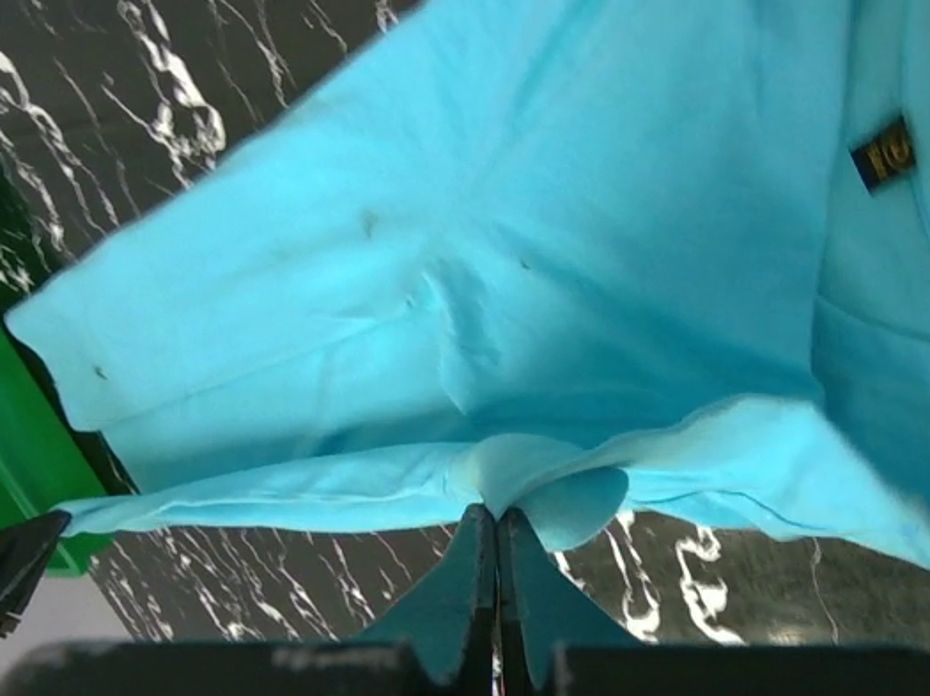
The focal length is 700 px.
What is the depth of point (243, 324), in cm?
40.9
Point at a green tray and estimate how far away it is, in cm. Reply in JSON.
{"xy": [7, 461], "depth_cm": 56.3}
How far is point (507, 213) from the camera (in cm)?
28.3
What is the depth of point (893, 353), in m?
0.24
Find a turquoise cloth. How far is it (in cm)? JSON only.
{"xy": [562, 262], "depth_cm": 28.1}
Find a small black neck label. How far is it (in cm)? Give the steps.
Pixel: (881, 160)
Opposite edges: (875, 136), (899, 176)
Span in pixels = sqrt((899 - 875)**2 + (176 - 136)**2) = 47 px
Physical span ~ 1.4 cm
Depth = focal length * physical span / span in pixels = 700 * 1.4 / 47 = 20.9 cm
